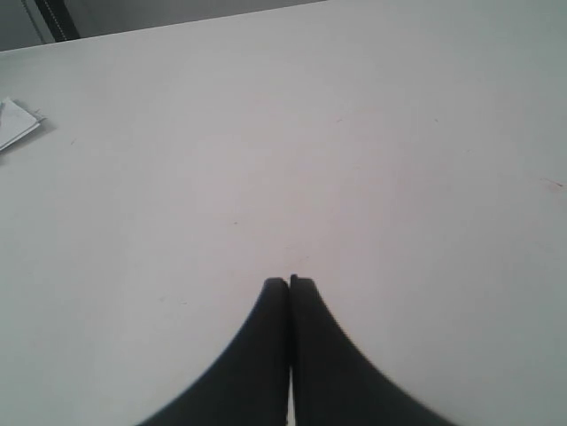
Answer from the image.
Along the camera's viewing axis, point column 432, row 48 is 54.5 cm out.
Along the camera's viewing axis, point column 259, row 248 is 34.0 cm out.
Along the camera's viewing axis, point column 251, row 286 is 31.1 cm out.
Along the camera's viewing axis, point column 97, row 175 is 43.7 cm out.
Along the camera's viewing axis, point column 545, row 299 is 27.6 cm out.
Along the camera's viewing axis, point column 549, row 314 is 26.8 cm out.
